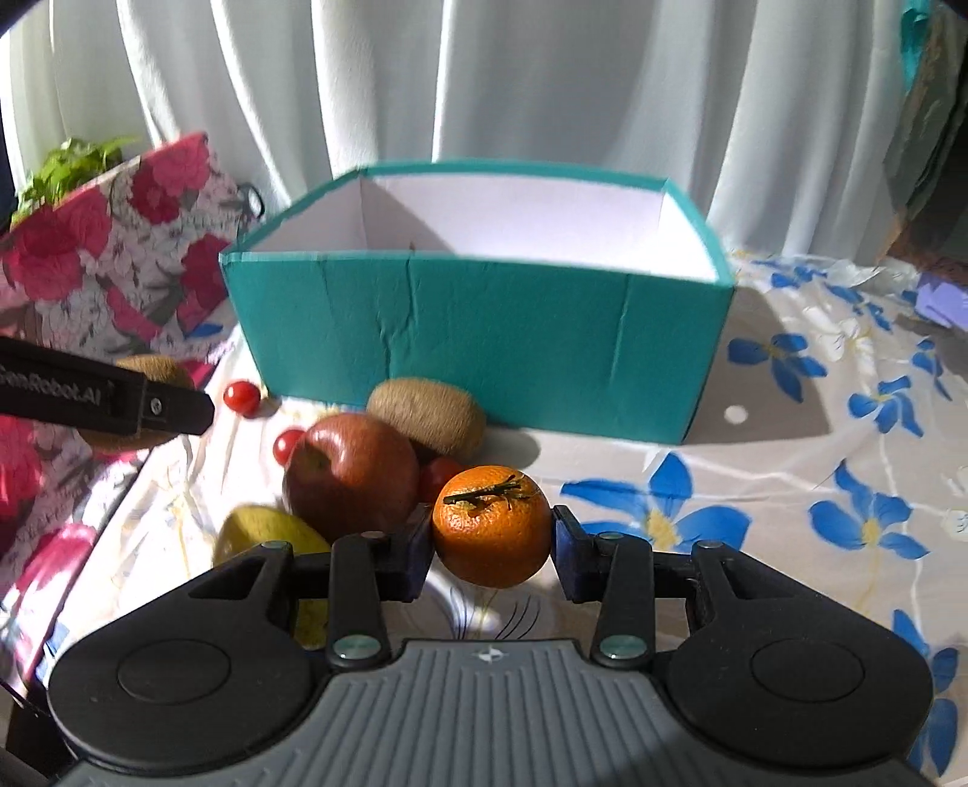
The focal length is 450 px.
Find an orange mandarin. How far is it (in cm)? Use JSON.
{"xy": [492, 525], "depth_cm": 11.3}
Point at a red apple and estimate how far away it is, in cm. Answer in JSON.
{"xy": [351, 479], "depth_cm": 18.7}
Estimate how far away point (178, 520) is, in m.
0.218
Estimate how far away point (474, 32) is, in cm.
34.7
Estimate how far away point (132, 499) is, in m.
0.226
